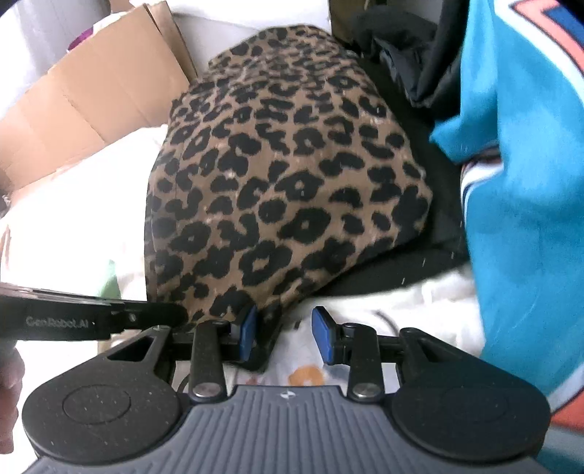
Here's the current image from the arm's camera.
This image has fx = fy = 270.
is the cardboard box at (91, 106) further away than 20 cm from cam
Write 1 for yes and 0 for no.
Answer: 1
What is the true 3D distance from pixel (416, 310) to the cardboard box at (91, 106)? Roughly is fine. Tell me briefly.
Answer: About 51 cm apart.
Pixel (471, 223) — depth? Roughly is fine. Tell me briefly.
Answer: About 12 cm from the camera.
